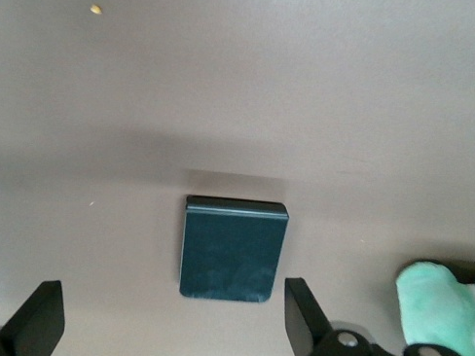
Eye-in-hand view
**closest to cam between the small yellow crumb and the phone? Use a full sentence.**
The nearer to the camera, of the small yellow crumb and the phone, is the small yellow crumb.

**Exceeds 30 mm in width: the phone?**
Yes

